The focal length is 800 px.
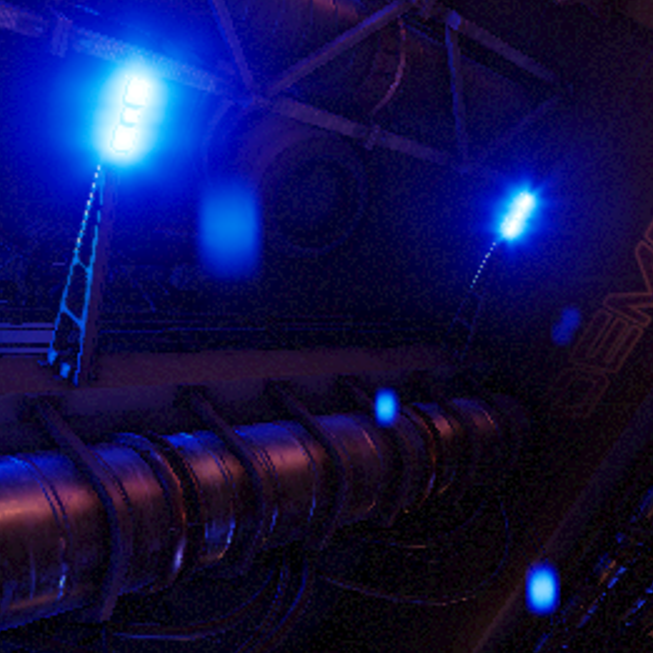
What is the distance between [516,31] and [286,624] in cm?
1233

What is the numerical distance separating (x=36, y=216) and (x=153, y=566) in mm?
9092

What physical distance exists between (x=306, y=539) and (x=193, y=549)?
243cm

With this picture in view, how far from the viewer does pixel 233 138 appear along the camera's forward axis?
60.7 feet

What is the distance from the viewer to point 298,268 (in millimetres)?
20863

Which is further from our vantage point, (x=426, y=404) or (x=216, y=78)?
(x=426, y=404)

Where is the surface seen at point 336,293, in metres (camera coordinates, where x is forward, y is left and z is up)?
(19.91, -0.36, 0.62)

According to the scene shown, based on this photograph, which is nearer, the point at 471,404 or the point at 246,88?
the point at 246,88

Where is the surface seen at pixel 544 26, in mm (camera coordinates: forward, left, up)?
(16199, -4270, 5548)

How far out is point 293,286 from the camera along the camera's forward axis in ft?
68.8

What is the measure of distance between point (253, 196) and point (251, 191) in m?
0.14

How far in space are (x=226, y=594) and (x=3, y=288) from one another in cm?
915

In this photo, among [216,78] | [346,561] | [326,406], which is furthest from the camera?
[346,561]

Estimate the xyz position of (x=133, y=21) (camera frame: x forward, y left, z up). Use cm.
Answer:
(1017, 200, 321)

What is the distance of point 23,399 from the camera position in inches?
353

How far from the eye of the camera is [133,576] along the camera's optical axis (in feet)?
28.8

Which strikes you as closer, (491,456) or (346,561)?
(491,456)

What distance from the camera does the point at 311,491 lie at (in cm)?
1066

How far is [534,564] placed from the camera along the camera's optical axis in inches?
616

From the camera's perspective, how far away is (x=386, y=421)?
12232 mm

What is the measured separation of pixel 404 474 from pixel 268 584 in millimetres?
2627

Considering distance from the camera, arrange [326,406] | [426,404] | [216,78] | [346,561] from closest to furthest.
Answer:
[216,78], [326,406], [426,404], [346,561]

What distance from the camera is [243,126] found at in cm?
1846
